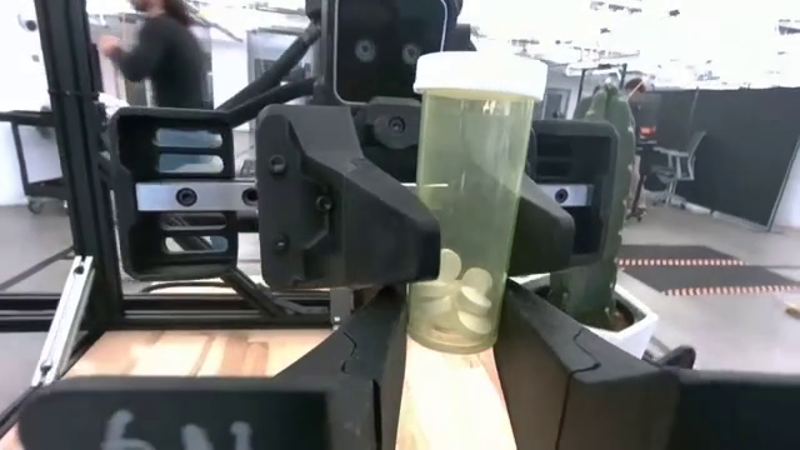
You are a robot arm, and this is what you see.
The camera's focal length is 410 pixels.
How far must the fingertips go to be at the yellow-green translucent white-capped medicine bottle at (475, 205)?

0.033 meters

